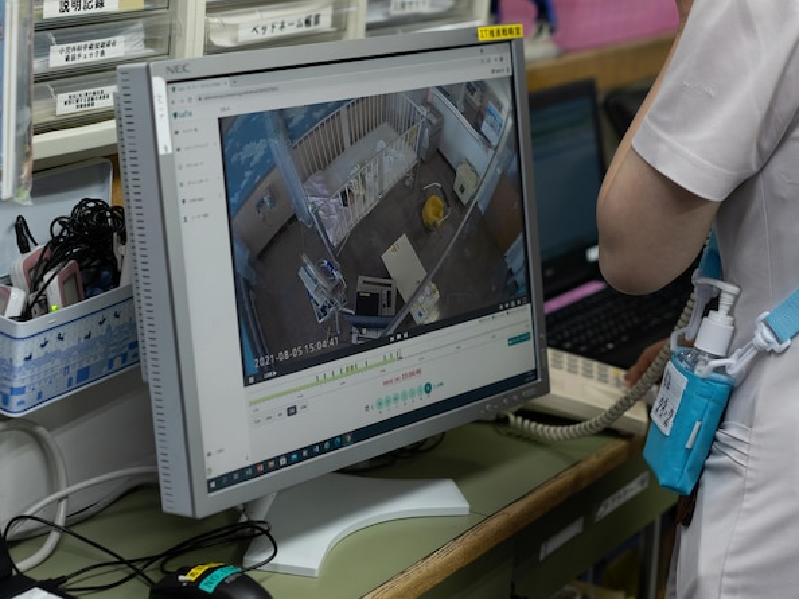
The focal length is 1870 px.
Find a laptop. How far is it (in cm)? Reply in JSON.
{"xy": [579, 236], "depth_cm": 210.5}
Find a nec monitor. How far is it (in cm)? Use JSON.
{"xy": [326, 255], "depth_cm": 139.8}
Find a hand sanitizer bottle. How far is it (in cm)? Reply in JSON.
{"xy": [692, 400], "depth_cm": 135.1}
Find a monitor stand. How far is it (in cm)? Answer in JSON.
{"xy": [340, 516], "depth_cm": 146.5}
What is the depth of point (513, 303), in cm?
152.7
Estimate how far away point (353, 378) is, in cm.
141.6
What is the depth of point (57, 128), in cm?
147.2
